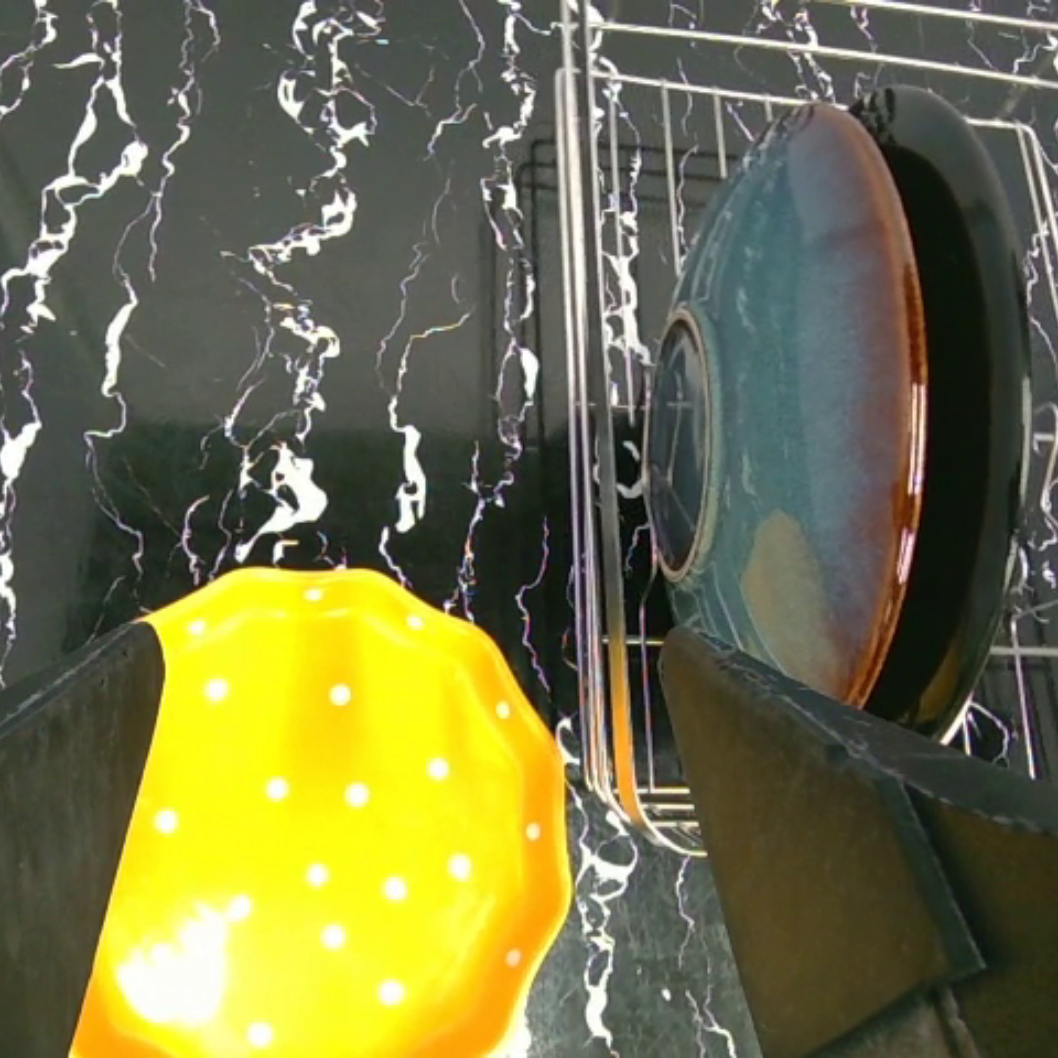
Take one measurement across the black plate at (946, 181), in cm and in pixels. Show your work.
True span ≈ 16.0 cm
Edges: (937, 97), (953, 720)
Apparent span = √((953 - 937)² + (720 - 97)²) = 623 px
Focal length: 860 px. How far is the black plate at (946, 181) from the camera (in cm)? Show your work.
Distance from the camera = focal length × true span / apparent span = 860 × 16.0 / 623 = 22.1 cm
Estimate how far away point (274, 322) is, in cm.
41.5
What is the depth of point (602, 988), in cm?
35.5
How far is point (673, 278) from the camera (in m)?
0.453
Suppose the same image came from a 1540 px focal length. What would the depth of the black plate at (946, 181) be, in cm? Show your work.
Distance from the camera = focal length × true span / apparent span = 1540 × 16.0 / 623 = 39.6 cm
